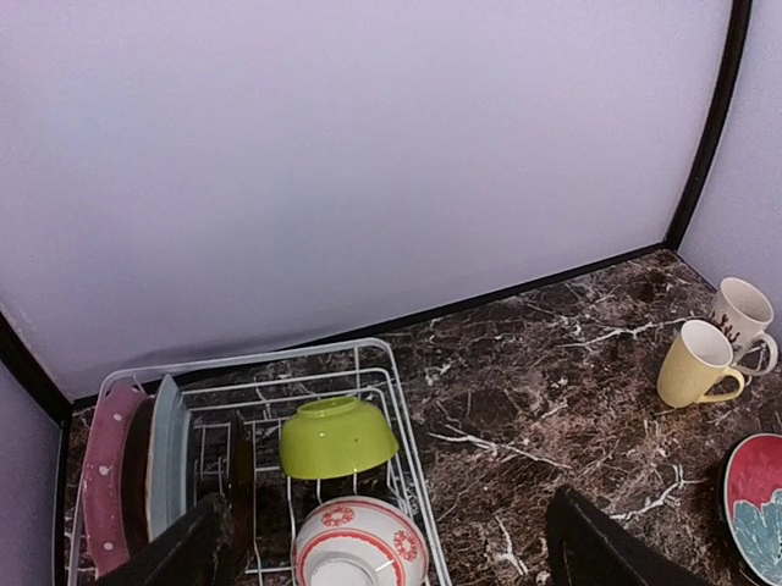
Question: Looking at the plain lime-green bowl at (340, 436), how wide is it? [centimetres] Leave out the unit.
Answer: 9.6

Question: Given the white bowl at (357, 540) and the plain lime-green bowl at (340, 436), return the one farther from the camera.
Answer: plain lime-green bowl

